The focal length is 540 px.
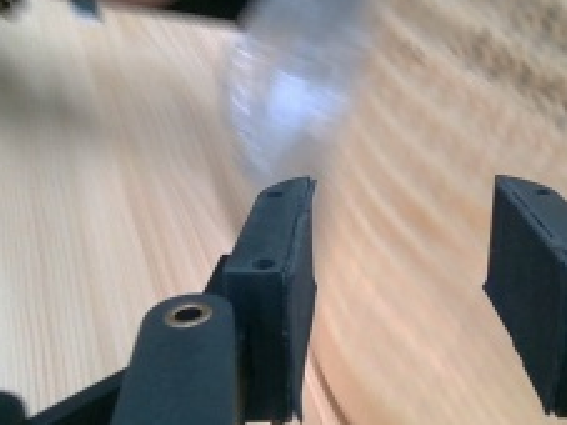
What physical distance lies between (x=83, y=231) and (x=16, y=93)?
140mm

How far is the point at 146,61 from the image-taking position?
1.435ft

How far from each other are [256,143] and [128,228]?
116 mm

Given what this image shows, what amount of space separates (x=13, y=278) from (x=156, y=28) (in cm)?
32.8

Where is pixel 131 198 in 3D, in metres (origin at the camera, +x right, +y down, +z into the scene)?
(-0.076, -0.007, 0.289)

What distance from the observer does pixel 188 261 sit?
0.261 meters

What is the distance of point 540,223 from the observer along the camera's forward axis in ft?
0.284

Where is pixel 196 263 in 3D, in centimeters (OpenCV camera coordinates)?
(-3.9, 2.3, 26.0)

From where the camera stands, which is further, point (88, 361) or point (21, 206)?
point (21, 206)

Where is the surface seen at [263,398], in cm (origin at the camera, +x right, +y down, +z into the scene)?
(-0.2, 2.6, 7.8)

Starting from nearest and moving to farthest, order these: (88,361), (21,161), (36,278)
(88,361) → (36,278) → (21,161)

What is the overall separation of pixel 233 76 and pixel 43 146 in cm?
18.6

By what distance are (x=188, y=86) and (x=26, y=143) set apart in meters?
0.141

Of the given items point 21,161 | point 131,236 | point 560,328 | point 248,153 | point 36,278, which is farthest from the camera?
point 248,153

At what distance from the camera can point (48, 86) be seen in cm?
36.8

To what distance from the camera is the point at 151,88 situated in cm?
40.0

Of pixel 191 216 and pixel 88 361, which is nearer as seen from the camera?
pixel 88 361

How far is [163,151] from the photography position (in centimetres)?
33.3

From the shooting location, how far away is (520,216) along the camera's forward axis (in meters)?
0.092

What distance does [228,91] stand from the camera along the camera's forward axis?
1.413ft

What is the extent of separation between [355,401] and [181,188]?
0.488 ft

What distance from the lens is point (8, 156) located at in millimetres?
298

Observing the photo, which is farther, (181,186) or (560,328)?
(181,186)
